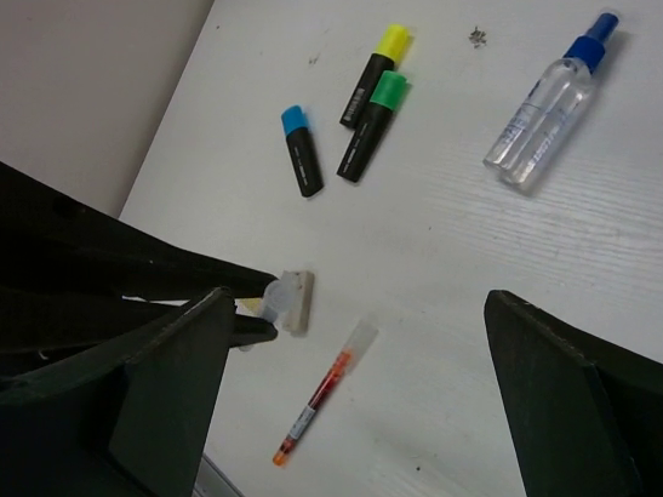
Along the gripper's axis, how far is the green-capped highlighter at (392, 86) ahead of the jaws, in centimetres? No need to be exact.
29
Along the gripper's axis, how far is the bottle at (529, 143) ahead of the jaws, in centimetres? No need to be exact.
17
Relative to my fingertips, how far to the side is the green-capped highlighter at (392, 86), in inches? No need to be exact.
right by 1
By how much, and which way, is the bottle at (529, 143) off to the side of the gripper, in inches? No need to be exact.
right by 4
